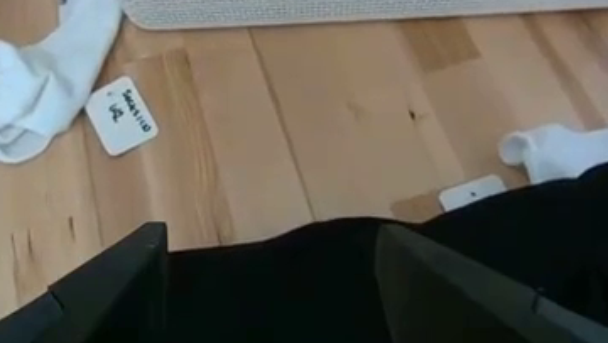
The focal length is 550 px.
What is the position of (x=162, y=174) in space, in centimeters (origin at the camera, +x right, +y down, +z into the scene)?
(-8.6, 0.2, 32.6)

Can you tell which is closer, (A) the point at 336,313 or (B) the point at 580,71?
(A) the point at 336,313

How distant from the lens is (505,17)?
369 millimetres

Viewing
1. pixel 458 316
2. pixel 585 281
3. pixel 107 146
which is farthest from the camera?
pixel 107 146

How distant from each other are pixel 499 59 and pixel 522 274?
17.9 cm

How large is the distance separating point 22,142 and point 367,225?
22.1 cm

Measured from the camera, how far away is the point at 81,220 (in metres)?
0.31

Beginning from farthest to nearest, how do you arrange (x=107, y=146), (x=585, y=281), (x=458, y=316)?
(x=107, y=146) → (x=585, y=281) → (x=458, y=316)

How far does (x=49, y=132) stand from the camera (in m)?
0.33

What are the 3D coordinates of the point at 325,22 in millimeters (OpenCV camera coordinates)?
(13, -100, 369)

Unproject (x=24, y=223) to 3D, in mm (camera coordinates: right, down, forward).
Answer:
(-169, 32, 312)

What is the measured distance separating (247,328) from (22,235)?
0.17 metres

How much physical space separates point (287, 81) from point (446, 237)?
0.511 ft

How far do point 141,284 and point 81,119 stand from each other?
0.29 metres

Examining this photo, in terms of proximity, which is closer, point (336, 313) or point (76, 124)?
point (336, 313)

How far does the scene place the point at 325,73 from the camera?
35.4 cm

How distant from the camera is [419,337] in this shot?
0.09 m

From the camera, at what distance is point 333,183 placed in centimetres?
32.4

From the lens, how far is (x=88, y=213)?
31.5 centimetres

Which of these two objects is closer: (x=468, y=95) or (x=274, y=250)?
(x=274, y=250)

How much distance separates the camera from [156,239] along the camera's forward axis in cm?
9.2

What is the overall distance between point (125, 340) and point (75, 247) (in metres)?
0.26

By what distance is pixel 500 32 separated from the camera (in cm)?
36.5
